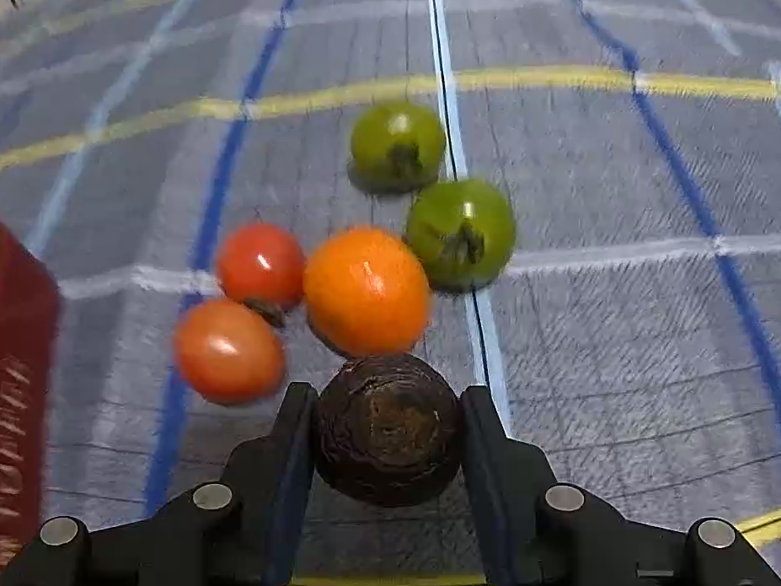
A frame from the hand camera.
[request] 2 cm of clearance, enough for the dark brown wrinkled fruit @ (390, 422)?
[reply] no
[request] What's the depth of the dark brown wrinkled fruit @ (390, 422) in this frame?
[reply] about 10.0 cm
